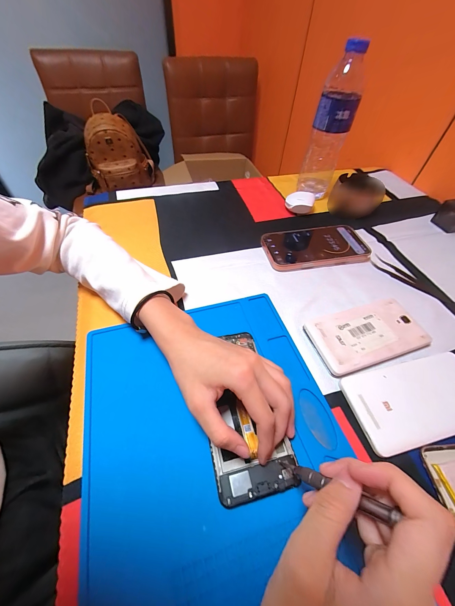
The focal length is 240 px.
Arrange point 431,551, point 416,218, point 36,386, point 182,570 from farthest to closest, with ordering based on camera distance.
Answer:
point 416,218, point 36,386, point 182,570, point 431,551

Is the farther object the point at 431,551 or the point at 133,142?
the point at 133,142

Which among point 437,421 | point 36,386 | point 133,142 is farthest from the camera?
point 133,142

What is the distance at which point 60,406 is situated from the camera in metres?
0.463

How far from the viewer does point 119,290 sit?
26.4 centimetres

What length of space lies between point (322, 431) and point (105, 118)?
3.730ft

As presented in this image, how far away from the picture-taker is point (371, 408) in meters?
0.245

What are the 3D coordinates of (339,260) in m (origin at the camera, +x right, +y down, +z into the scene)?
(0.175, -0.067, 0.381)

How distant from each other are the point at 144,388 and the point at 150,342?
53mm

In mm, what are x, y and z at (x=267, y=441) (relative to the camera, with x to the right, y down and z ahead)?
(32, 111, 195)

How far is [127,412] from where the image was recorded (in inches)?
9.19

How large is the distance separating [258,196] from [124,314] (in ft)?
1.295

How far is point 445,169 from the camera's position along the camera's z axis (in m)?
0.584

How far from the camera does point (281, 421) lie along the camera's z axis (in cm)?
20.6

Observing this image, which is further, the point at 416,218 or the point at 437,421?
the point at 416,218

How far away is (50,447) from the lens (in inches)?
13.94

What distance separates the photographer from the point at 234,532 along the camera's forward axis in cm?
18.7

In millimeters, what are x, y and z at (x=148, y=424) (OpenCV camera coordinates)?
(-74, 114, 230)

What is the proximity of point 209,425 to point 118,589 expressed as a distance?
118 millimetres

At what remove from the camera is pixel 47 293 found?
1.499 m

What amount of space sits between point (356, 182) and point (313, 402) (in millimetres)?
425

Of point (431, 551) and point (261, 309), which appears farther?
point (261, 309)

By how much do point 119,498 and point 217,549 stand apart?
8.5 cm
